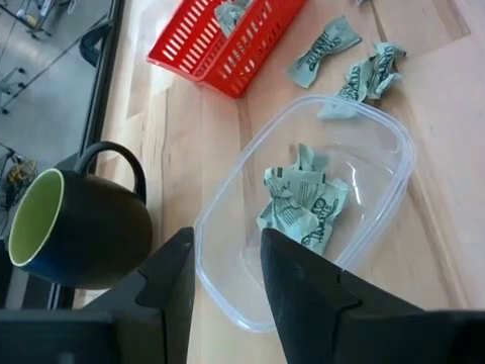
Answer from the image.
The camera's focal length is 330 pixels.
With the gripper opened to 0.2 metres, will the mug fit between the fingers?
Options: No | Yes
Yes
Say the depth of the mug.
Options: 0.253 metres | 0.150 metres
0.253 metres
What's the distance from my viewpoint to the red basket?
Options: 1.855 metres | 0.280 metres | 0.526 metres | 0.987 metres
0.280 metres
